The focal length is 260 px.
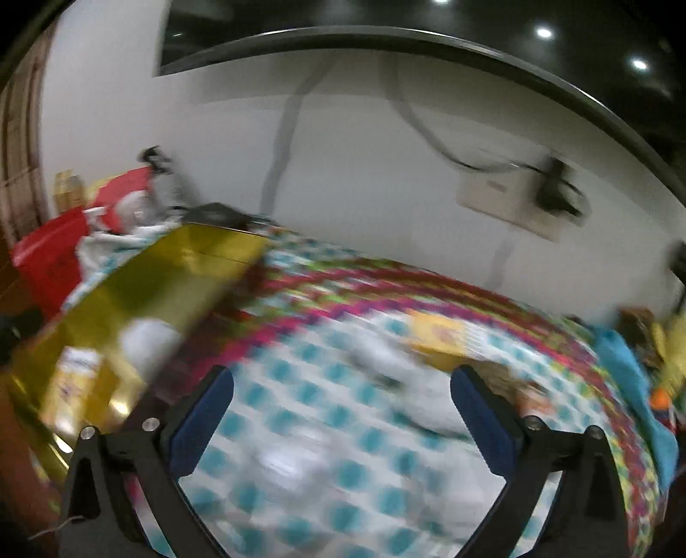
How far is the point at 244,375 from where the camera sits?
21.9 cm

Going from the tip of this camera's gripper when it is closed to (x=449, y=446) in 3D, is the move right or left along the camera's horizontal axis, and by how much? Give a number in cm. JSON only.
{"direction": "right", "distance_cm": 8.9}

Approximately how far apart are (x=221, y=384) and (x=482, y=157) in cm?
37.5

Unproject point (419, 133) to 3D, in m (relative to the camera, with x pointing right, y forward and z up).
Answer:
(0.104, 0.301, 0.215)

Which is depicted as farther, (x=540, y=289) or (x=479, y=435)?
(x=540, y=289)

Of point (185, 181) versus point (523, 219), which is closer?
point (523, 219)

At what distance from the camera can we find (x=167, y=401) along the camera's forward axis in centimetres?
16.0

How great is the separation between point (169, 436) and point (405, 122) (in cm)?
38.9

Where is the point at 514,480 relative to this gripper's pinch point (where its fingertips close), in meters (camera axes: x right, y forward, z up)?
(0.044, -0.085, -0.012)

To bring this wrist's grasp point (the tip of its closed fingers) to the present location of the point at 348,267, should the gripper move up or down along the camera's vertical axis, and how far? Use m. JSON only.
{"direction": "up", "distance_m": 0.072}

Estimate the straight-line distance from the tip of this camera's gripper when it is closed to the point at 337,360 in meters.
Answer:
0.122

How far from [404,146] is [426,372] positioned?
0.956ft

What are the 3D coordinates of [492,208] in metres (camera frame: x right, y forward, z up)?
(0.213, 0.318, 0.118)

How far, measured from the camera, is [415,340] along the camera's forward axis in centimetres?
24.1

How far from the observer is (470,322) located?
1.032 feet

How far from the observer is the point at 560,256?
1.017 ft

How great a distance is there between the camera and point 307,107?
12.81 inches

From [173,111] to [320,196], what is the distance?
0.398 metres

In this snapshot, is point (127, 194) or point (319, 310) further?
point (127, 194)

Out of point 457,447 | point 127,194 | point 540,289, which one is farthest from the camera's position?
point 127,194

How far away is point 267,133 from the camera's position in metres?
0.365

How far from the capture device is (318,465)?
16.4 cm

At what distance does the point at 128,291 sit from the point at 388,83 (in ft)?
1.420

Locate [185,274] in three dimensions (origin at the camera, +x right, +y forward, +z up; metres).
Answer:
(-0.217, 0.317, 0.024)

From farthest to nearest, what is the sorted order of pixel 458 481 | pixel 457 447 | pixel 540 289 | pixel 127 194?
pixel 127 194 → pixel 540 289 → pixel 457 447 → pixel 458 481

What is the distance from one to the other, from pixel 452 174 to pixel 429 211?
66 mm

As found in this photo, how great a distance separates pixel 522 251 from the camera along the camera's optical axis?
334 millimetres
